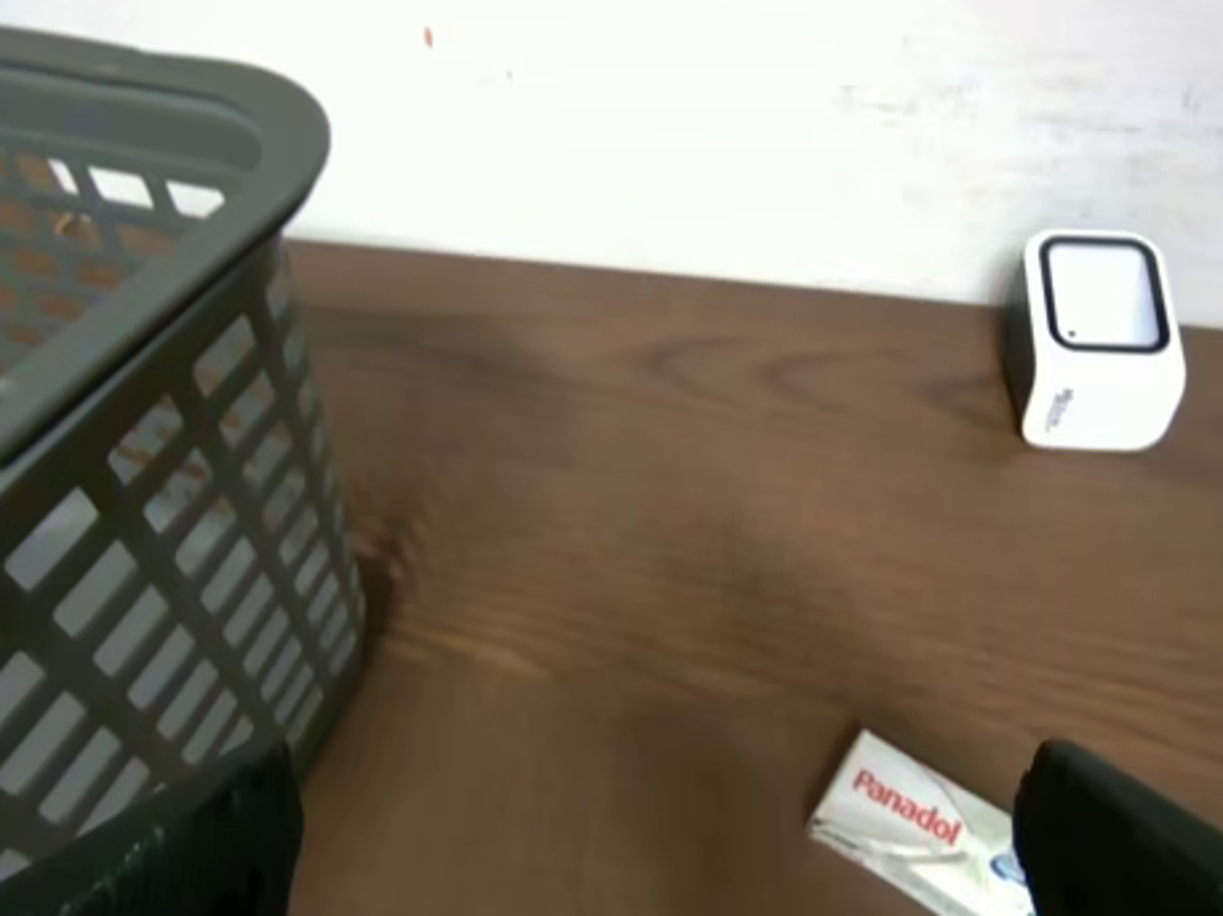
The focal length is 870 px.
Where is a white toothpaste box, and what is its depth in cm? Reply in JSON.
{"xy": [922, 831], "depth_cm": 36.6}
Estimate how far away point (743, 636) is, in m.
0.46
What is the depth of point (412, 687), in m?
0.44
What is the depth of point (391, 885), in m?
0.38
